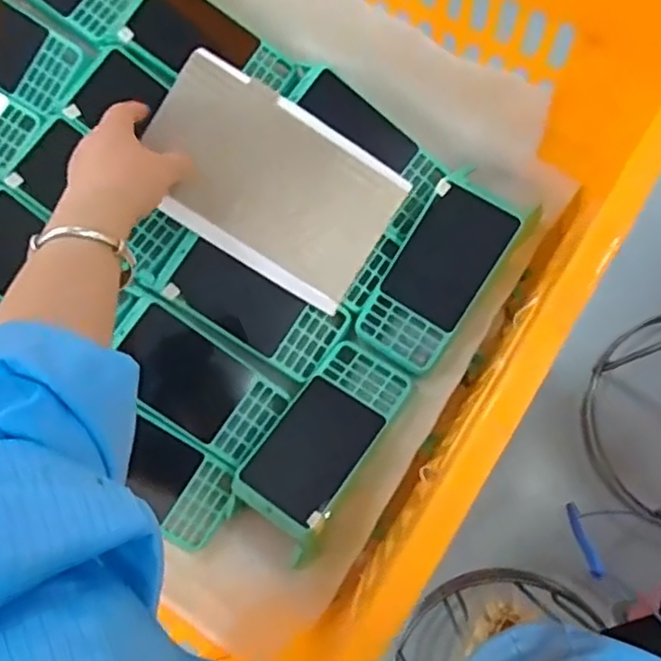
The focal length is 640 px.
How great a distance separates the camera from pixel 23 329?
0.986 feet

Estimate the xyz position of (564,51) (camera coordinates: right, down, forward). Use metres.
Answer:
(0.151, -0.179, 0.417)

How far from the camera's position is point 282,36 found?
22.53 inches

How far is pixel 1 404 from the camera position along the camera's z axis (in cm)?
27.1

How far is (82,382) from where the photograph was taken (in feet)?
0.951

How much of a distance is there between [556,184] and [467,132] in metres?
0.086

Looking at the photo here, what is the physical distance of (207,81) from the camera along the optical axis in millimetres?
503

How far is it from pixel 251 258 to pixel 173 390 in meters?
0.438

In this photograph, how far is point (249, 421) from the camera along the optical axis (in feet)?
1.684

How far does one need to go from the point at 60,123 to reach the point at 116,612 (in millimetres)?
455

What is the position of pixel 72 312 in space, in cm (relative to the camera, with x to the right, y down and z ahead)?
(-14.0, -1.0, 35.0)

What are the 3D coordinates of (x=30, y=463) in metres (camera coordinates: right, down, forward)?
(-0.111, 0.049, 0.238)

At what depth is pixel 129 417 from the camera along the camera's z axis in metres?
0.316

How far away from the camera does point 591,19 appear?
0.385 meters

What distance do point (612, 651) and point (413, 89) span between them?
45.4 cm

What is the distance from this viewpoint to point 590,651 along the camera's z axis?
17.58 inches

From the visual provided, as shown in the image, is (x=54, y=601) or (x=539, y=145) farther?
(x=539, y=145)

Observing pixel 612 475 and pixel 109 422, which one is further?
pixel 612 475

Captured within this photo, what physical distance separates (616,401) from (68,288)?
95.4 centimetres

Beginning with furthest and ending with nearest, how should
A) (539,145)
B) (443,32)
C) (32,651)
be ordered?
(539,145) > (443,32) > (32,651)

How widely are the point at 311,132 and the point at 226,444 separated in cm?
25.5

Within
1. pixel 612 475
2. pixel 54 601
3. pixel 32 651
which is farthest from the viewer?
pixel 612 475

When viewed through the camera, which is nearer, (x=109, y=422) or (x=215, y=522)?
(x=109, y=422)
